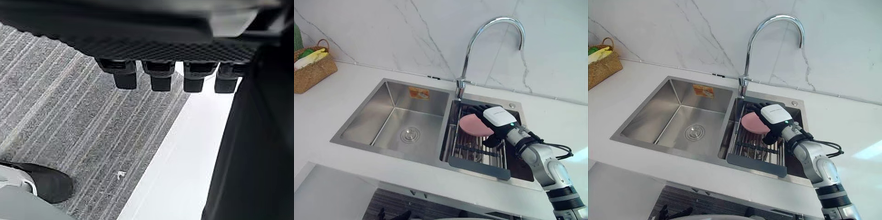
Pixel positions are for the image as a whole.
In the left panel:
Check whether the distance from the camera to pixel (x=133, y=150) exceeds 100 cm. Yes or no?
no

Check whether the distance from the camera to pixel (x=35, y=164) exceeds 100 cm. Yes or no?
no

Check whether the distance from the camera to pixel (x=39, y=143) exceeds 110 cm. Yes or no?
no

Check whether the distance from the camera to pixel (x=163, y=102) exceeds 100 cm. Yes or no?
no

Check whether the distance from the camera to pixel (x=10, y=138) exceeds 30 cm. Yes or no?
yes

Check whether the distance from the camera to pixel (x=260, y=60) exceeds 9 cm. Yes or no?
no

